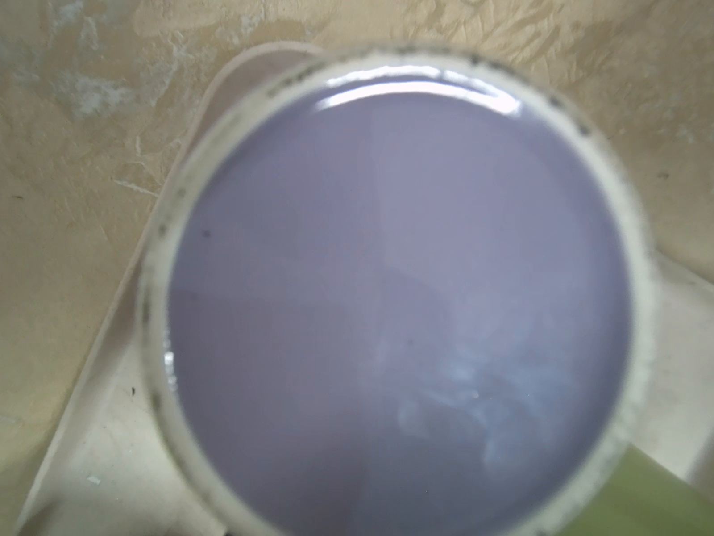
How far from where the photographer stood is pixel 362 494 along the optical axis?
64 mm

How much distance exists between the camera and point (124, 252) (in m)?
0.119

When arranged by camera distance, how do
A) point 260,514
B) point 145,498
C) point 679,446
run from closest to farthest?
point 260,514 < point 145,498 < point 679,446

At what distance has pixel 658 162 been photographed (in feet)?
0.472

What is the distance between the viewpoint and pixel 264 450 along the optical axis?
0.207ft

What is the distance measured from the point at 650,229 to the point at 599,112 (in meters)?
0.052

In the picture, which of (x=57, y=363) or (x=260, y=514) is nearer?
(x=260, y=514)

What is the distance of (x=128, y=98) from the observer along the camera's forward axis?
113 mm

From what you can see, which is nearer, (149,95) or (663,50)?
(149,95)

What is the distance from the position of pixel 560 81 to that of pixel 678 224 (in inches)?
3.14

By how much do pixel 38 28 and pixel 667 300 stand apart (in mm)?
287

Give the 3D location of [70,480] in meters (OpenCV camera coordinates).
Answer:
(-0.128, 0.089, 0.123)

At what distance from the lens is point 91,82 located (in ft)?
0.362

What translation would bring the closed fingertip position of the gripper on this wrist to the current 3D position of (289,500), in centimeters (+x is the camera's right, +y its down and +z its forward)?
(-0.3, -0.4, -3.4)

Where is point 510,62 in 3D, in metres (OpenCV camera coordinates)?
(0.064, -0.081, 0.131)

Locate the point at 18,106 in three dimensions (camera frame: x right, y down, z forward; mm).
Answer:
(-140, -62, 107)

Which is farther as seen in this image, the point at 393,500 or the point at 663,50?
the point at 663,50

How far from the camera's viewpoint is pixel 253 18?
11.6 cm

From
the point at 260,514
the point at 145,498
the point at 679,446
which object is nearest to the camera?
the point at 260,514

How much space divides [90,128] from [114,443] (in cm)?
12.8

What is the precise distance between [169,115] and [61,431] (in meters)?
0.130

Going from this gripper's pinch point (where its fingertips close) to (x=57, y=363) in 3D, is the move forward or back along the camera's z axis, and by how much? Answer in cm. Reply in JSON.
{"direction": "forward", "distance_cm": 2.5}

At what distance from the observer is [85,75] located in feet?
0.360

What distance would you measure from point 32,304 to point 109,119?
83 millimetres

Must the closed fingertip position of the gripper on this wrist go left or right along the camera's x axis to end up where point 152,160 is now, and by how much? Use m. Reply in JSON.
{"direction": "left", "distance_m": 0.075}

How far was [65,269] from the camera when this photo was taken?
0.383 feet

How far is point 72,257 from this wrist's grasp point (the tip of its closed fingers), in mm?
125
